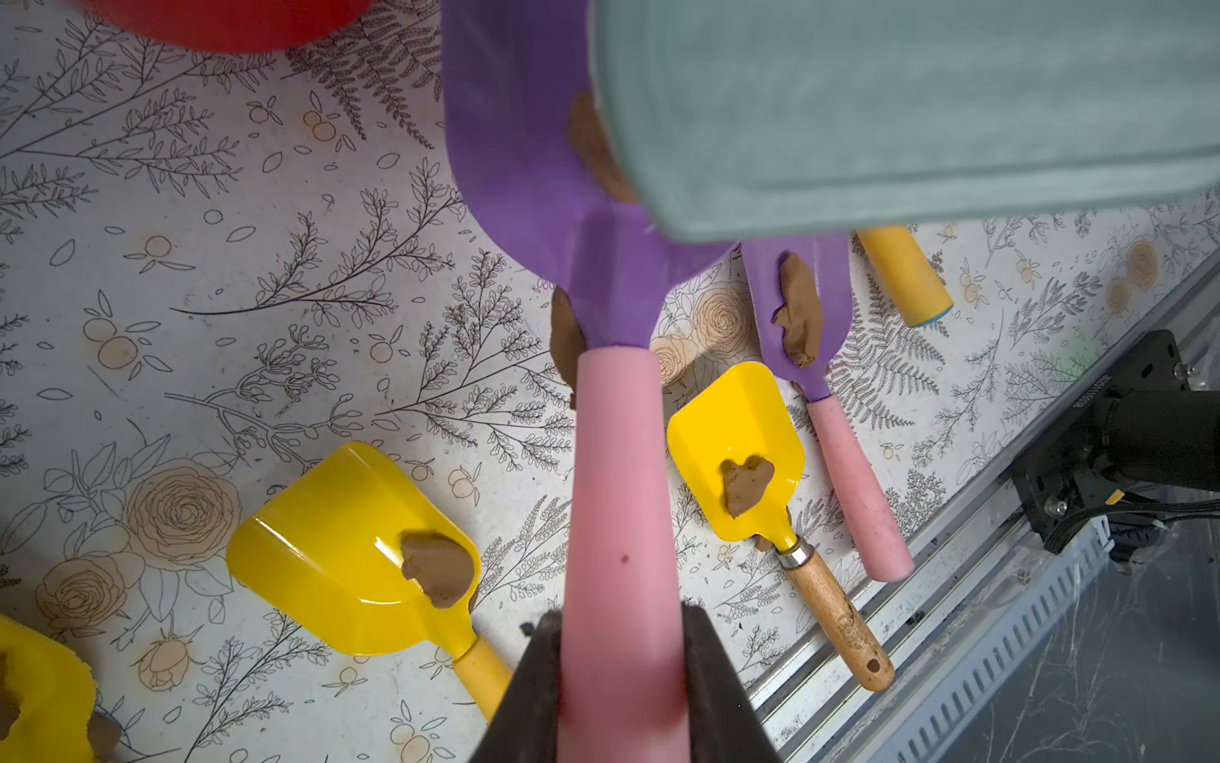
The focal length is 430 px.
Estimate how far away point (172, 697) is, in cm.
17.6
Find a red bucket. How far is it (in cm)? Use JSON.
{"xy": [218, 25], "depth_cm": 15.8}
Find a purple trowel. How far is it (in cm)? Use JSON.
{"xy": [887, 560], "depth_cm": 24.0}
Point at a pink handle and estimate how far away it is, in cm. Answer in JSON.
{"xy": [620, 645], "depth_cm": 7.3}
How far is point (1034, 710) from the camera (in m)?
0.32
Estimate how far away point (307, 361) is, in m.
0.19
